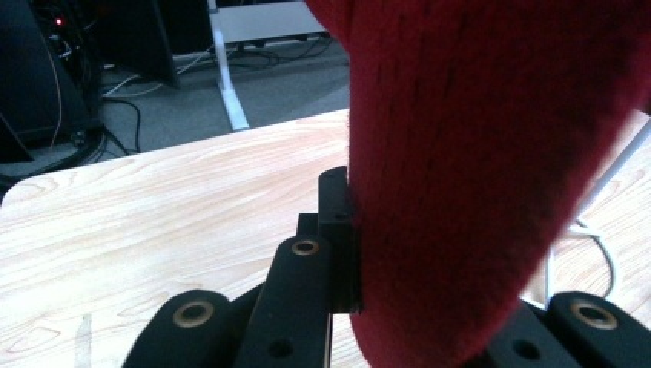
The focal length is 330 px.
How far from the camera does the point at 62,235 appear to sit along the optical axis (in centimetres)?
29.8

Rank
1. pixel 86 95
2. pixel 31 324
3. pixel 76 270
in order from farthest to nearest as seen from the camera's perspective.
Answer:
pixel 86 95 → pixel 76 270 → pixel 31 324

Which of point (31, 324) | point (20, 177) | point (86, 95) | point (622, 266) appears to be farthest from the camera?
point (86, 95)

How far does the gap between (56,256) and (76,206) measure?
6.0cm

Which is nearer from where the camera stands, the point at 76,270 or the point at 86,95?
the point at 76,270

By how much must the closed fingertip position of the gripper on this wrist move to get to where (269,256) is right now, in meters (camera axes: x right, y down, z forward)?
(-0.059, 0.061, 0.178)

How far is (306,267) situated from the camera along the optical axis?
2.72 inches

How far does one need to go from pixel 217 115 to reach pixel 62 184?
122.8cm

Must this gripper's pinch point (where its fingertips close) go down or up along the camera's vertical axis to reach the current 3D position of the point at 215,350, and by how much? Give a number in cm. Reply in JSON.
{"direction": "down", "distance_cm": 2.5}

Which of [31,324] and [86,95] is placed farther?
[86,95]

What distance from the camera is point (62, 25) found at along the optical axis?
1.317 metres

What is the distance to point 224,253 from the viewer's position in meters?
0.290

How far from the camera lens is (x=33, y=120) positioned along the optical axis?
1176mm

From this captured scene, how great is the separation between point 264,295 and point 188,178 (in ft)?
1.067

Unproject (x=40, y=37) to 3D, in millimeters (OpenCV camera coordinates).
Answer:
(-898, -464, 1044)

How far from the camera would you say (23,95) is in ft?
3.650

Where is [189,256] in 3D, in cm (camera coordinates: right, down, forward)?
(-11.7, 6.3, 28.7)

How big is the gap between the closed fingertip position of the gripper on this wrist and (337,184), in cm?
0.6

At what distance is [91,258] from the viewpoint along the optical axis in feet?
0.927

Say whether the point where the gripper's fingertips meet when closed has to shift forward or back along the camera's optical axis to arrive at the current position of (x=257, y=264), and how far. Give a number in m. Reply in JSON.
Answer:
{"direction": "forward", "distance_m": 0.172}

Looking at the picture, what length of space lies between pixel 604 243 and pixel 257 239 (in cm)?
32.2

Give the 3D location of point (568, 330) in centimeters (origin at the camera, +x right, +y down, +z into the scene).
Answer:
(4.1, 2.4, 5.5)

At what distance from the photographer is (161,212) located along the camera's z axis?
1.053 ft

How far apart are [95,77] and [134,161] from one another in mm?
1490

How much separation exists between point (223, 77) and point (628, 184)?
5.046 feet

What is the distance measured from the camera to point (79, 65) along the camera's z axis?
1343mm

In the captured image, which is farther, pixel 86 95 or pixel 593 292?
pixel 86 95
